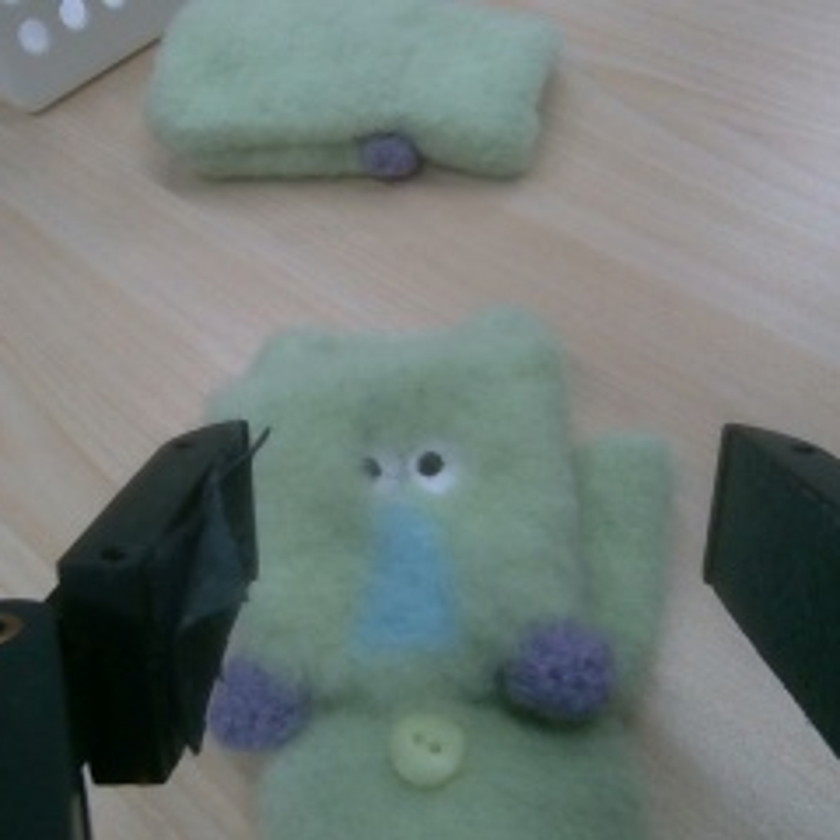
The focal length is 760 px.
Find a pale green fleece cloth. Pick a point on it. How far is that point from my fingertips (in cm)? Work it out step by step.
Where the fingertips would meet: pixel (471, 464), depth ~ 11.2 cm
Pale green fleece cloth: pixel (292, 78), depth ~ 20.6 cm
Forward = object depth - fingertip depth = 20.6 - 11.2 = 9.4 cm
Right of the fingertips ~ -4.1 cm
Down from the fingertips ~ -9.9 cm
Distance = sqrt(forward**2 + right**2 + down**2) = sqrt(9.4**2 + (-4.1)**2 + (-9.9)**2) = 14.3 cm
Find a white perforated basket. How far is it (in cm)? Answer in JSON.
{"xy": [29, 43], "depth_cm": 22.9}
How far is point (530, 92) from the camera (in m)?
0.203
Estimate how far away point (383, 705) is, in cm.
12.3
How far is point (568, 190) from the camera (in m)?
0.196
